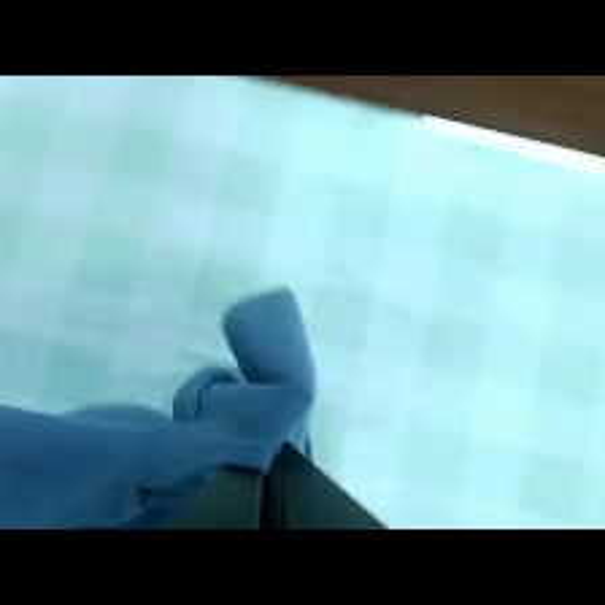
Operator: The surface at (x=287, y=185) closer than 12 in to the lens? True or false?
Robot: False
Operator: Tell me the distance from the camera to the surface at (x=49, y=303). Measure in inches. Round it.
Robot: 16 in
Operator: Camera-to-surface at (x=120, y=352) range (inches)? Round it.
Robot: 16 in
